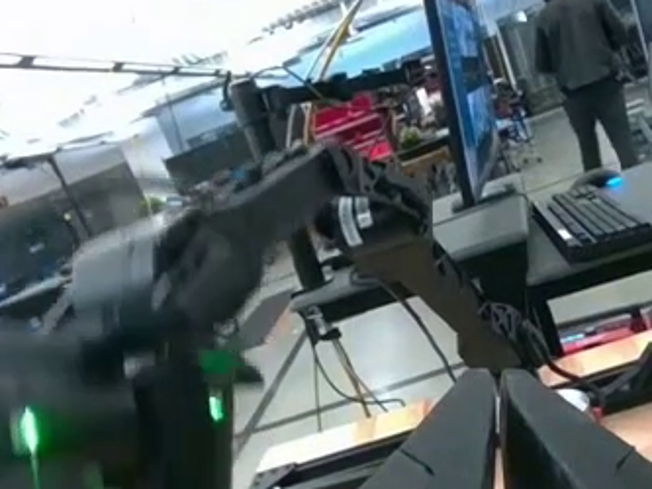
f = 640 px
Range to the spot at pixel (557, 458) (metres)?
Approximately 0.067 meters.
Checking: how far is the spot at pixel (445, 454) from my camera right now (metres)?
Approximately 0.070 meters.
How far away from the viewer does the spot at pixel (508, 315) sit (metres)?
Approximately 0.673 meters.
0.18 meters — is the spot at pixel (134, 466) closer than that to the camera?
No.
